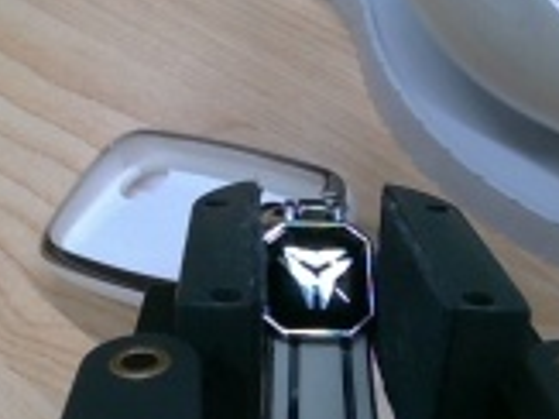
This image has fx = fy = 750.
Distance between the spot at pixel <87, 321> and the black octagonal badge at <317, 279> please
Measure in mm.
Just about 81mm.
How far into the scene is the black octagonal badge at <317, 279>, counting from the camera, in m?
That's 0.109m.
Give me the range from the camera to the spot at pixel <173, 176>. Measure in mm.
164mm from the camera.
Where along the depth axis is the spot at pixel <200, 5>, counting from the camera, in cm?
Somewhere near 22.3cm.
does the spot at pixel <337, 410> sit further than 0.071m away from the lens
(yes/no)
Yes
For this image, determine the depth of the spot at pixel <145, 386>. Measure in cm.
6.8cm or so.
